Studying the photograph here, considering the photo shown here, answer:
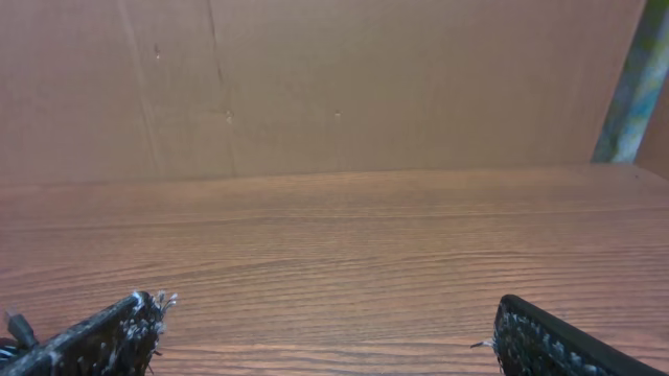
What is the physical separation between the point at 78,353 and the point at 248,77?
55.7cm

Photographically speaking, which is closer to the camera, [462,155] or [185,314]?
[185,314]

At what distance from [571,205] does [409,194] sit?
23.4cm

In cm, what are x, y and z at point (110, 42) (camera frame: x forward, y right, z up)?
(54.8, -36.1, 23.5)

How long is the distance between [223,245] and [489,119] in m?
0.492

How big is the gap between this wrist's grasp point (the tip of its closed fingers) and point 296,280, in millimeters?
293

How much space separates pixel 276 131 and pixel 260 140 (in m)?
0.034

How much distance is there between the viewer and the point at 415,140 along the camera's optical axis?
24.24 inches

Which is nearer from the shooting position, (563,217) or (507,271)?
(507,271)

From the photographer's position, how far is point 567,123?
23.74 inches

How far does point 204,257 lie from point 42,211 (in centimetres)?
34.2

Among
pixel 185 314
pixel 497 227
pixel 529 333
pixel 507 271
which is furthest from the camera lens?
pixel 497 227

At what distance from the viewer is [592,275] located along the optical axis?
360mm

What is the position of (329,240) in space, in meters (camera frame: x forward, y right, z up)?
(0.442, -0.002, -0.071)

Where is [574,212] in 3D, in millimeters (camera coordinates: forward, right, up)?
(476, 344, -37)

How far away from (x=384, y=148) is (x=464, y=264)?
11.41 inches

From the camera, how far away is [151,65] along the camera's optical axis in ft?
1.845

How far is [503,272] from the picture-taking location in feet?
1.220

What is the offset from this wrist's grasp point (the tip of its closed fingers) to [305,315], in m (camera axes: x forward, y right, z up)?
(0.235, -0.025, -0.092)

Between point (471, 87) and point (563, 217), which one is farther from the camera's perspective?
point (471, 87)

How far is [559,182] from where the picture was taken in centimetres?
56.2

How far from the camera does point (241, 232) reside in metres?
0.467

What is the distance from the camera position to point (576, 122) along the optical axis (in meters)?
0.602

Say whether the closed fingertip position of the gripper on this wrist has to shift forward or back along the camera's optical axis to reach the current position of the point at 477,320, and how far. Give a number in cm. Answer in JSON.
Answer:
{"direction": "forward", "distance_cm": 22.0}

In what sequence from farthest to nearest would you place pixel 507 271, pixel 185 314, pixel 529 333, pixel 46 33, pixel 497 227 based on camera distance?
pixel 46 33 → pixel 497 227 → pixel 507 271 → pixel 185 314 → pixel 529 333

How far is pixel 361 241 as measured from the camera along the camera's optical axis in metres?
0.437

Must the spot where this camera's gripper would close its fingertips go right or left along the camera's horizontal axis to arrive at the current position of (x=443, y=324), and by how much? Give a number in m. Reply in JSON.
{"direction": "right", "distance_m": 0.104}
